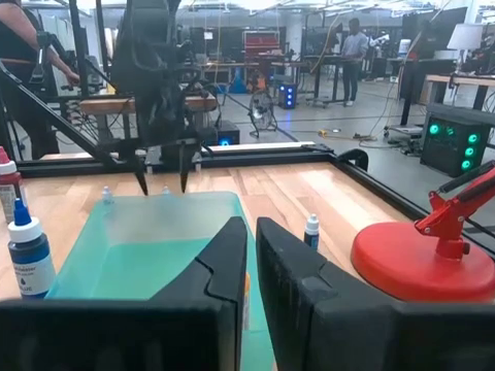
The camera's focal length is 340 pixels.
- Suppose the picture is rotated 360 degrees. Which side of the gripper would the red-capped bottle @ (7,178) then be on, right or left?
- Left
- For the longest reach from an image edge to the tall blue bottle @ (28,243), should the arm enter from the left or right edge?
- Right
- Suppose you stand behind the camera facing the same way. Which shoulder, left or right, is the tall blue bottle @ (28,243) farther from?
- Right
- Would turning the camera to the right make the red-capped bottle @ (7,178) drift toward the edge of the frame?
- Yes
